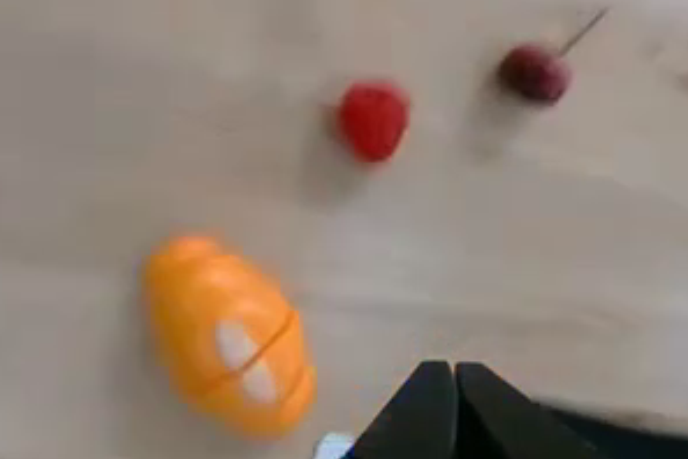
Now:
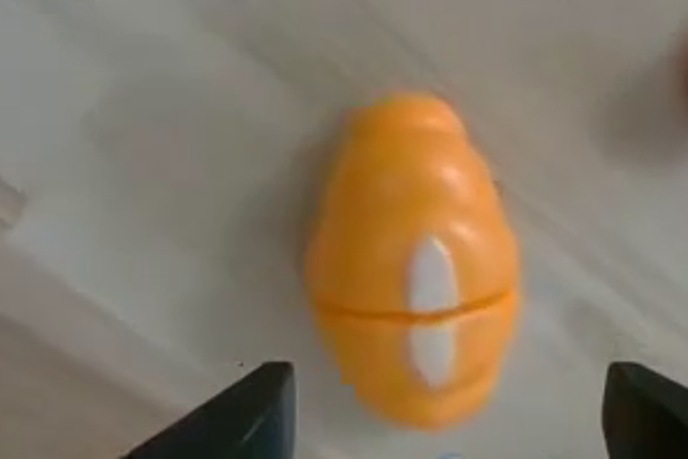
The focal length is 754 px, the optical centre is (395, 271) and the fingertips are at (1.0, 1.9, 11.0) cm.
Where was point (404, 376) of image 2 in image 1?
[253, 405]
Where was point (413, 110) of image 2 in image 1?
[176, 251]
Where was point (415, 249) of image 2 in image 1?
[218, 332]
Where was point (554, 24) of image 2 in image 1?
[237, 152]
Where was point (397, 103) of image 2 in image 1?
[164, 252]
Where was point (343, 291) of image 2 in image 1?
[194, 377]
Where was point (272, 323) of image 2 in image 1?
[164, 415]
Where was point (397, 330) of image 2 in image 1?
[235, 382]
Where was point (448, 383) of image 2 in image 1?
[281, 395]
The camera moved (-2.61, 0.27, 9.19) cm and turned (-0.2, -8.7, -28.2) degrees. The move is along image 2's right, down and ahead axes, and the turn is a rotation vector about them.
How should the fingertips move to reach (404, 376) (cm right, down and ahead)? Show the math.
Match in image 1: (253, 405)
Lens distortion: small
Without the rotation = (253, 405) rotated by (0.2, 8.7, 28.2) degrees = (320, 346)
Disparity in x = 320 − 404 = -84 px
Pixels from centre = 320 − 395 = -75 px
Depth = (focal length × move right − pixels from centre × move ahead) / disparity = (754 × (-2.61) − (-75) × 9.19) / (-84) = (-1967.94 − (-689.25)) / (-84) = -1278.69 / (-84) = 15.2 cm
Right of the camera = (x − centre x) × depth / focal length = (404 − 395) × 15.2 / 754 = 0.2 cm
Down from the camera = (y − centre y) × depth / focal length = (376 − 271) × 15.2 / 754 = 2.1 cm
Offset = (right, down, depth) − fingertips = (0.2, 2.1, 15.2) − (1.0, 1.9, 11.0) = (-0.8, 0.2, 4.2) cm
Between the fingers? no
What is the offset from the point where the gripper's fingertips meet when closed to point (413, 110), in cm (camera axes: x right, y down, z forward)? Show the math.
Match in image 1: (176, 251)
Lens distortion: small
Without the rotation = (176, 251) rotated by (0.2, 8.7, 28.2) degrees = (326, 178)
Disparity in x = 326 − 413 = -87 px
Pixels from centre = 326 − 395 = -69 px
Depth = (focal length × move right − pixels from centre × move ahead) / disparity = (754 × (-2.61) − (-69) × 9.19) / (-87) = (-1967.94 − (-634.11)) / (-87) = -1333.83 / (-87) = 15.3 cm
Right of the camera = (x − centre x) × depth / focal length = (413 − 395) × 15.3 / 754 = 0.4 cm
Down from the camera = (y − centre y) × depth / focal length = (110 − 271) × 15.3 / 754 = -3.3 cm
Offset = (right, down, depth) − fingertips = (0.4, -3.3, 15.3) − (1.0, 1.9, 11.0) = (-0.6, -5.2, 4.3) cm
Between the fingers? no
